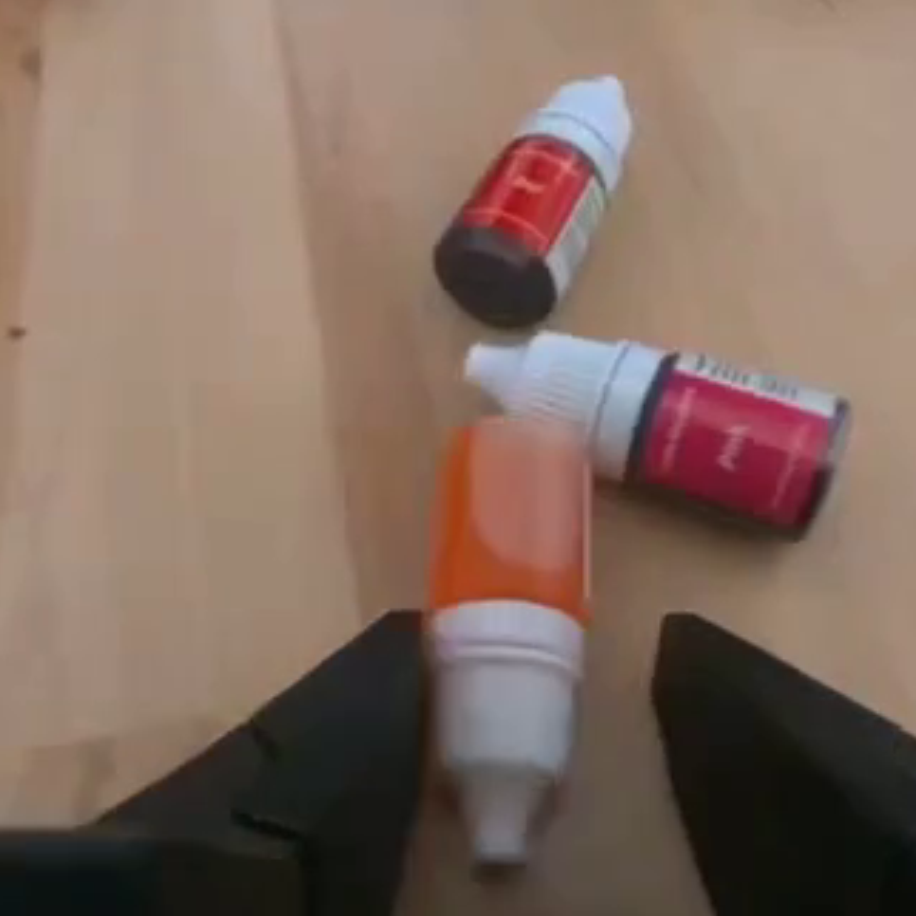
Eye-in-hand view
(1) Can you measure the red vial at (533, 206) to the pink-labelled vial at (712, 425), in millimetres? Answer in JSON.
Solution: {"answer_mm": 40}
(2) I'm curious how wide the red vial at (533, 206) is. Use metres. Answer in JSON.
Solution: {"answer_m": 0.017}
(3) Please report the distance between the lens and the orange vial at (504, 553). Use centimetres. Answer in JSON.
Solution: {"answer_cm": 9.6}
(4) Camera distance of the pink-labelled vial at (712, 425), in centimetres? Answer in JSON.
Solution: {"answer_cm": 10.6}
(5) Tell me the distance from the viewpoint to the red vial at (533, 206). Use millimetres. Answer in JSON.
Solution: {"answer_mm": 123}
